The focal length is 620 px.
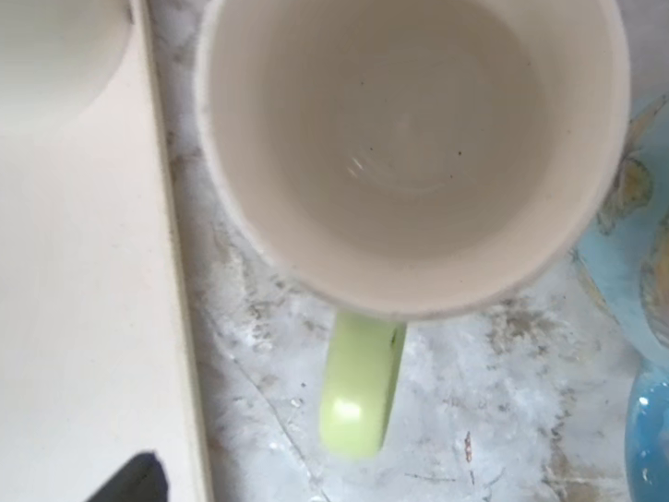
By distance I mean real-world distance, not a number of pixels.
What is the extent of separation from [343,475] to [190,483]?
0.173ft

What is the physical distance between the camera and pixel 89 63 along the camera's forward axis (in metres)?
0.208

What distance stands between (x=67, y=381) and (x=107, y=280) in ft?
0.114

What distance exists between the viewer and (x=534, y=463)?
22.5 centimetres

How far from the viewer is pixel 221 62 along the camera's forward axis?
0.120 m

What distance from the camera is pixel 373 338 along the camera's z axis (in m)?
0.133

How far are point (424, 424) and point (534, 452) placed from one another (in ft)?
0.131

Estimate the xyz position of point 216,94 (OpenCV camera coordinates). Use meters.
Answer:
(-0.022, -0.028, 0.121)

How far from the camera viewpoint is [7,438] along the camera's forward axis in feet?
0.811

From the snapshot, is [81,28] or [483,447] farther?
[483,447]

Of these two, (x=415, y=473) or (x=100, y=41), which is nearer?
(x=100, y=41)

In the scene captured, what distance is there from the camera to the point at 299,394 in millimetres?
233

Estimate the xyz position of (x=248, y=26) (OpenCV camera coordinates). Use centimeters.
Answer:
(-1.7, -4.2, 12.3)

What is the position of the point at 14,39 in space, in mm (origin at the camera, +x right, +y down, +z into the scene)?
(-81, -52, 169)

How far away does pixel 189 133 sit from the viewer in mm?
225

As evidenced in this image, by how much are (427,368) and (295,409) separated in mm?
48

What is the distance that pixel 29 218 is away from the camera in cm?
23.5

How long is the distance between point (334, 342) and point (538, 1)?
8.0 centimetres

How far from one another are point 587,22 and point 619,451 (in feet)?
0.530

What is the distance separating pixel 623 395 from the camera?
0.217 meters
